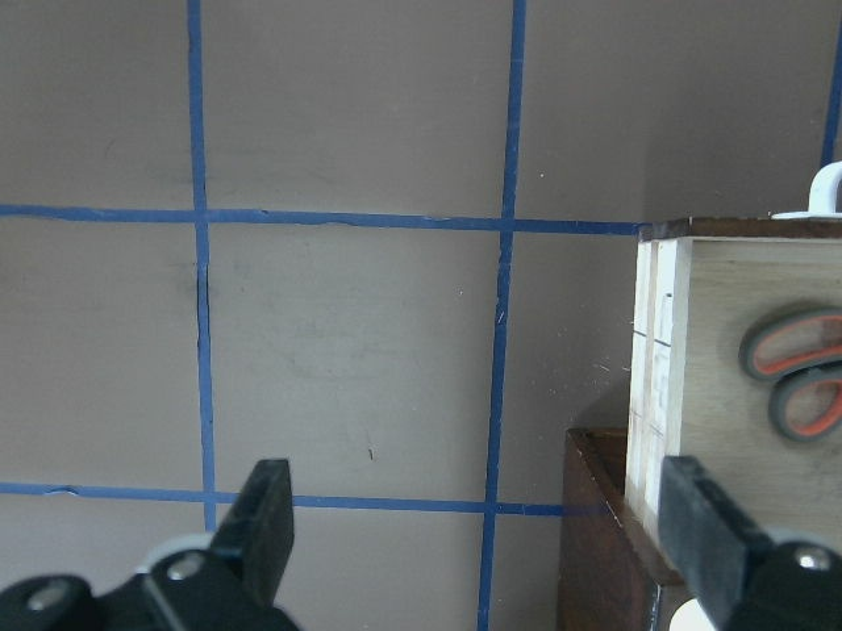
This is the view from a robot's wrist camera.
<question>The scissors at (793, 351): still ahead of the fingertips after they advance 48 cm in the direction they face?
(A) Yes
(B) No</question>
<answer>B</answer>
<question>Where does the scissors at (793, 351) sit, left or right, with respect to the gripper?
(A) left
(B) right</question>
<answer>B</answer>
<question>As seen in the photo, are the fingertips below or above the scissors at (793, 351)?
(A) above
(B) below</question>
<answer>B</answer>
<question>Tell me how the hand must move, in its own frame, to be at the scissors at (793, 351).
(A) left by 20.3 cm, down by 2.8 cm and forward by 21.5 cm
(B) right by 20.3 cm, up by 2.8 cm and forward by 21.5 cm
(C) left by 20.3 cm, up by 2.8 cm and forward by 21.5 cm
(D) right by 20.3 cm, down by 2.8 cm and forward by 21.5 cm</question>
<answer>D</answer>
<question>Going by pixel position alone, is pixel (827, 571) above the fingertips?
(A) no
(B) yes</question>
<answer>A</answer>
